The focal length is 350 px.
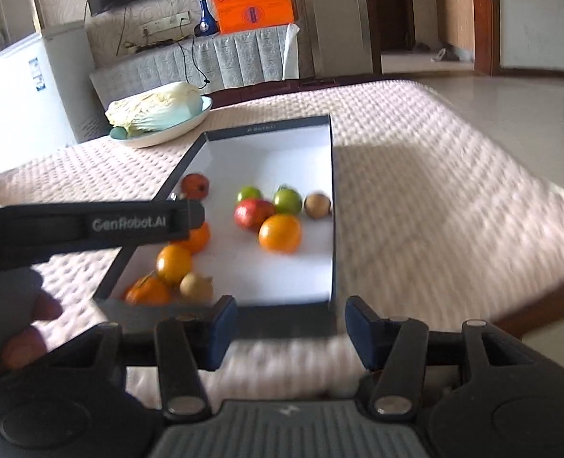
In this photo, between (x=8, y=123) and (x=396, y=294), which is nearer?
(x=396, y=294)

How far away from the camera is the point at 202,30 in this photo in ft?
5.892

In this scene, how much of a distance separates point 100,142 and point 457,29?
124.03 inches

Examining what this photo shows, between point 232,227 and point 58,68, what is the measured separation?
1874 millimetres

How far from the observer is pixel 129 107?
576mm

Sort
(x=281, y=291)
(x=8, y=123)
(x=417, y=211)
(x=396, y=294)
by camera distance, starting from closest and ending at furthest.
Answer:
(x=396, y=294) < (x=281, y=291) < (x=417, y=211) < (x=8, y=123)

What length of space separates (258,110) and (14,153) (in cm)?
196.9

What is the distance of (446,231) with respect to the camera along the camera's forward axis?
27.2cm

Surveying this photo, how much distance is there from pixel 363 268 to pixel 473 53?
3059 millimetres

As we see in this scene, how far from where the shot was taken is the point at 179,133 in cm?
55.5

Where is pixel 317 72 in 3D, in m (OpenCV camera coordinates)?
(0.222, -1.004, 2.103)

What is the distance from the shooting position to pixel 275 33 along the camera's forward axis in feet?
5.243

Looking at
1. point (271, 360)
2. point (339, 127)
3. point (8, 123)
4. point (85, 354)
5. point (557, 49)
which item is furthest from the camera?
point (557, 49)

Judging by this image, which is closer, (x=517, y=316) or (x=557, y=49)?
(x=517, y=316)

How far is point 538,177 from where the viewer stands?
31.2 centimetres

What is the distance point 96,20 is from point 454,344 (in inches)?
101.22

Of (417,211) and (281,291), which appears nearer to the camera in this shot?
(281,291)

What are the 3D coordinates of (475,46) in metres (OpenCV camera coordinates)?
(1.489, -1.397, 2.153)

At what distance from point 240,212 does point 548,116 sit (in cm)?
209.8

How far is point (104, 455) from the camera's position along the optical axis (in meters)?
0.041

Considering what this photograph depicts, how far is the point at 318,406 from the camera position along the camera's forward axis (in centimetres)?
5.7

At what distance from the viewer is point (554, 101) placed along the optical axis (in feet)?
5.592

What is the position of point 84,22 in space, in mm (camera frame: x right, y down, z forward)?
(-1299, -1326, 1738)
